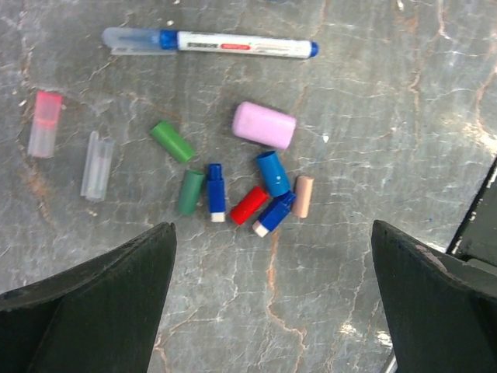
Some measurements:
**Would a move to the left bring the gripper in line with the blue marker located at [133, 42]?
1. No
2. Yes**
2.

**Does the TCP fall short of the blue marker located at [133, 42] after 4.7 cm along its heading?
1. Yes
2. No**
1.

